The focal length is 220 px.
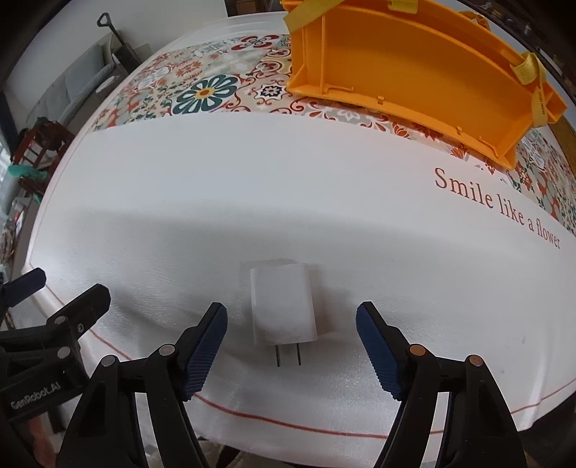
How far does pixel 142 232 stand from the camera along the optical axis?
16.6 cm

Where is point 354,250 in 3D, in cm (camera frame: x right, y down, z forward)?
(4.4, 0.2, 15.2)

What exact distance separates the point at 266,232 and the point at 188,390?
11.7 centimetres

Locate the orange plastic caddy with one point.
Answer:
(413, 61)

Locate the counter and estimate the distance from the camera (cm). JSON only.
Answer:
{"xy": [251, 201], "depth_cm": 16.7}

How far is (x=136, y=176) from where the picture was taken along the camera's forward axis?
187mm

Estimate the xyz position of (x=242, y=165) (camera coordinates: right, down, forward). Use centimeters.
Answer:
(-4.3, -7.1, 17.9)

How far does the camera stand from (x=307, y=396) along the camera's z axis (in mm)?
124

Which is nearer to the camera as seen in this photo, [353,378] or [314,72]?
[353,378]

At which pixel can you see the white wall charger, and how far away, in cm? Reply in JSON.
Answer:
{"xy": [284, 304], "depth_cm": 12.3}

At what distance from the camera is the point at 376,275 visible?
146 millimetres

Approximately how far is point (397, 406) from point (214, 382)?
0.133 meters

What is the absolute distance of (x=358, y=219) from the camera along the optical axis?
15.8cm

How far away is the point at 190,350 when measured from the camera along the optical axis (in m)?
0.074

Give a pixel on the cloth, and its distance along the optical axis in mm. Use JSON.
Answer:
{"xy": [205, 94], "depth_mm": 221}

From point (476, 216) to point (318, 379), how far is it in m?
0.197

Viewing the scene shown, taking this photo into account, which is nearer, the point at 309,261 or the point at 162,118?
the point at 309,261

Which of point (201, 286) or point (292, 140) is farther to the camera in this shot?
point (292, 140)

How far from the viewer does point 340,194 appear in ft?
0.542

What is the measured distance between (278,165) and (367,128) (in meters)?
0.099

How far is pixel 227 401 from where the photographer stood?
0.124 meters
